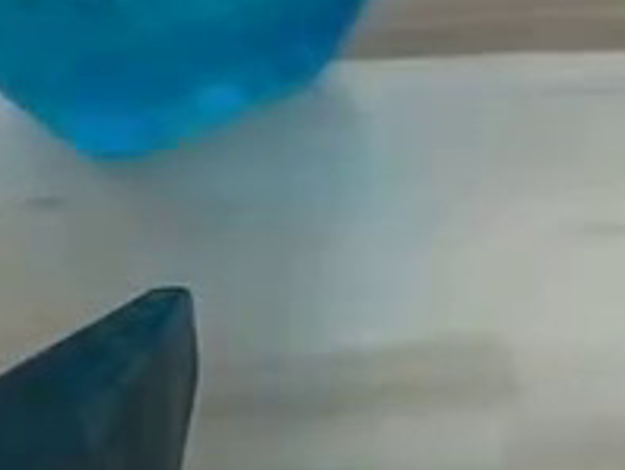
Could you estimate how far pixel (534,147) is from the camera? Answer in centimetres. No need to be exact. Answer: 15cm
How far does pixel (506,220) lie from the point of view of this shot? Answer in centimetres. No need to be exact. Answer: 15cm
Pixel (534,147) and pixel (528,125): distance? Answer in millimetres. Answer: 4mm
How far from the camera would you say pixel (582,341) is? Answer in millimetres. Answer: 136mm
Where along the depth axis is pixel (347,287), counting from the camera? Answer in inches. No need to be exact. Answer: 6in
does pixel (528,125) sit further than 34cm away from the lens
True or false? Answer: false
